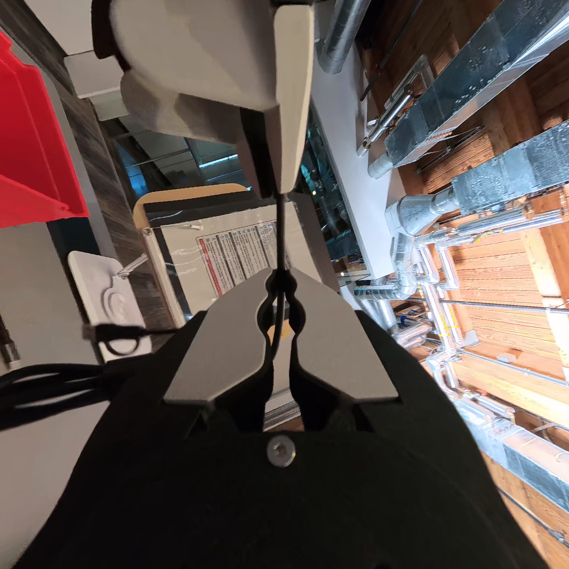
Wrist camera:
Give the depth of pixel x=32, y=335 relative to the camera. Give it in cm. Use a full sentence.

The range from the camera to pixel x=32, y=335 is 29.4 cm.

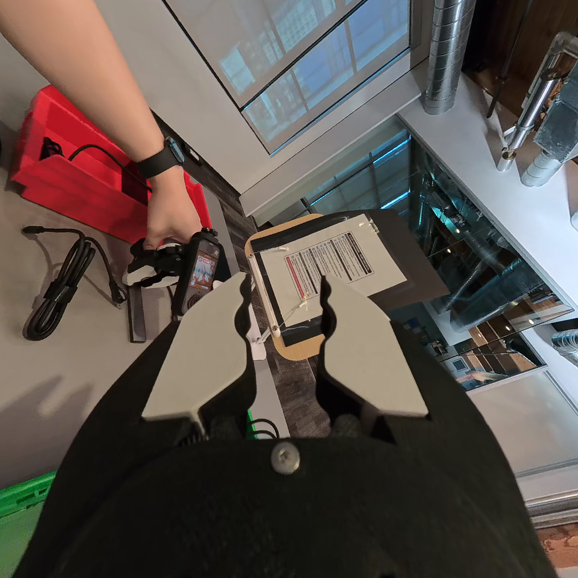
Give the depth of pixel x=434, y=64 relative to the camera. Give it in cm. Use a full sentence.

The range from the camera to pixel x=434, y=64 is 243.1 cm.

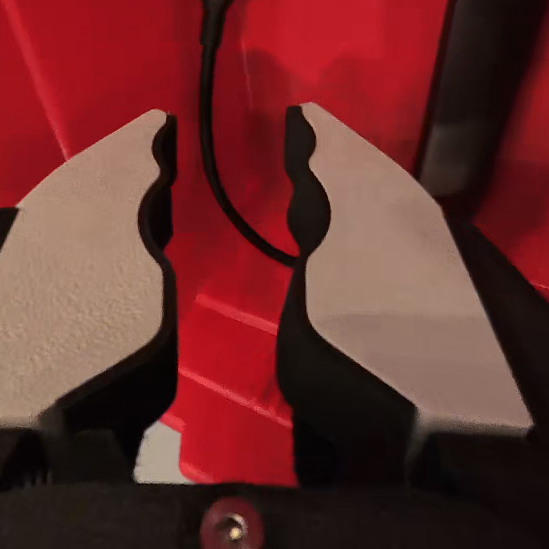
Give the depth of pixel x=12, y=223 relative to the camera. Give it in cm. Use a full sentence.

The range from the camera to pixel x=12, y=223 is 8.7 cm.

